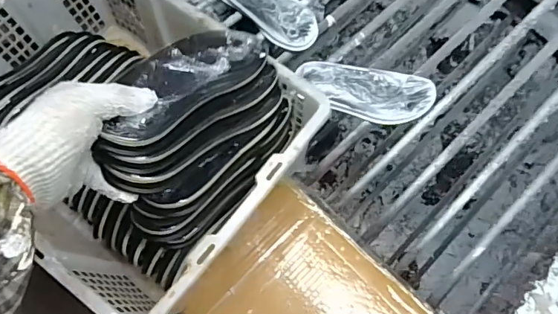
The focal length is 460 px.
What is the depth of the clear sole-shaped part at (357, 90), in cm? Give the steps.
Edges: (296, 74), (436, 96)
Actual span ~ 24.2 cm
Apparent span = sqrt((436 - 296)**2 + (96 - 74)**2) = 142 px
Depth = focal length * actual span / apparent span = 460 * 24.2 / 142 = 78.4 cm
